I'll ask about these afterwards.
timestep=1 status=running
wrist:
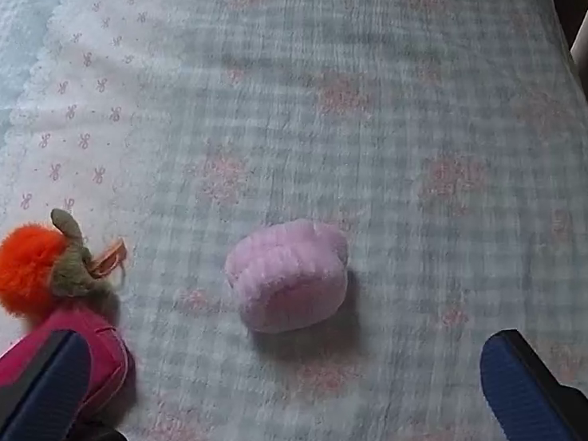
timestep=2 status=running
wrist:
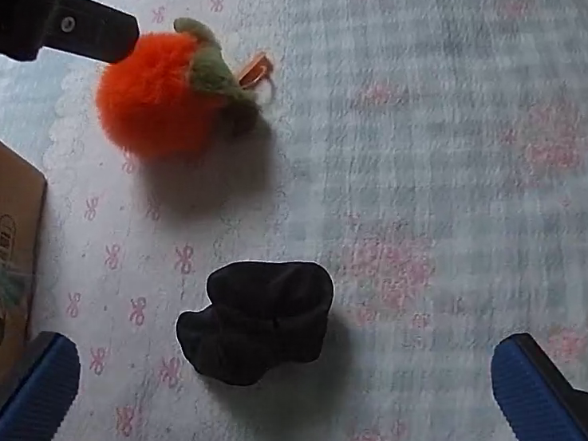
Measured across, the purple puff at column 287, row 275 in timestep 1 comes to 7.2 centimetres.
